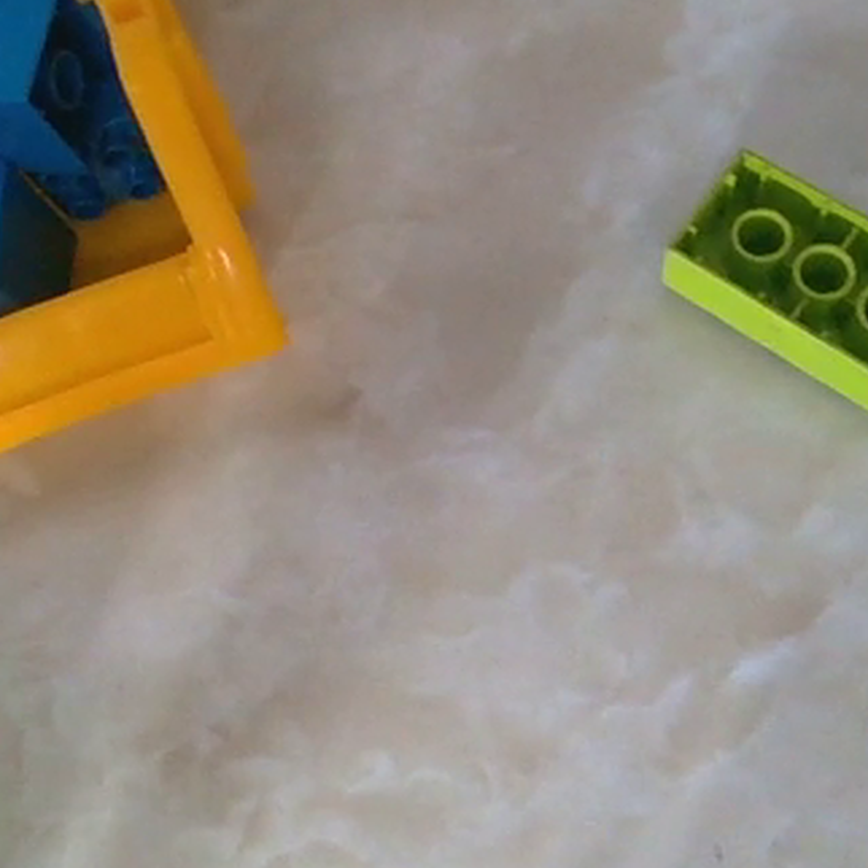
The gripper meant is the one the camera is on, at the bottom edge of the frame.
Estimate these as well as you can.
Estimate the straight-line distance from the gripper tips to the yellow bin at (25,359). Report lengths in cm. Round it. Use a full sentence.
Measured at the fingertips, my distance to the yellow bin at (25,359) is 18 centimetres.
